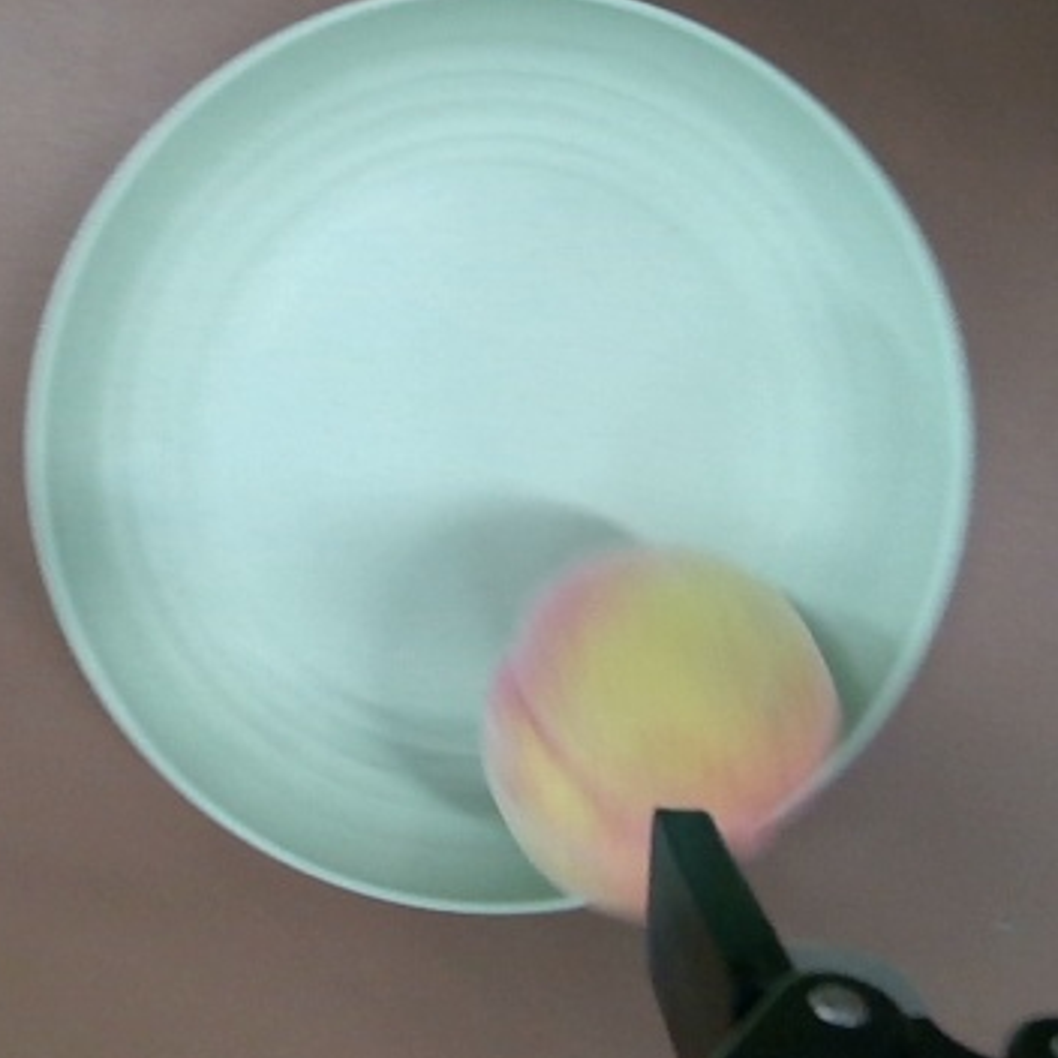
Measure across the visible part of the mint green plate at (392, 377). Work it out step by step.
True size ≈ 23.0 cm
Edge pixels: (74, 648), (916, 222)
Apparent size = sqrt((916 - 74)^2 + (648 - 222)^2) = 944 px
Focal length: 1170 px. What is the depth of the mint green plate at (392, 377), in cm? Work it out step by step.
Distance from the camera = focal length * true size / apparent size = 1170 * 23.0 / 944 = 28.5 cm
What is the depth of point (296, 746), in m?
0.30
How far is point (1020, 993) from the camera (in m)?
0.31
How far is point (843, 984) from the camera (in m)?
0.11
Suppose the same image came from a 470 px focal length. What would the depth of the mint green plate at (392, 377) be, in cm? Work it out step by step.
Distance from the camera = focal length * true size / apparent size = 470 * 23.0 / 944 = 11.5 cm
